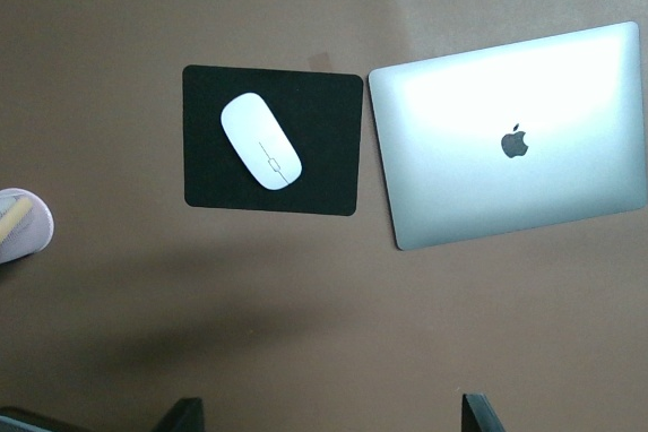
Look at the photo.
Query: 500 mm wide hole, the silver-grey laptop seen at column 519, row 136 pass or not
Result: Yes
Query: What's the overall length of the silver-grey laptop seen at column 519, row 136?
Result: 300 mm
Query: What is the distance between the camera and the silver-grey laptop seen at column 519, row 136?
Result: 501 mm
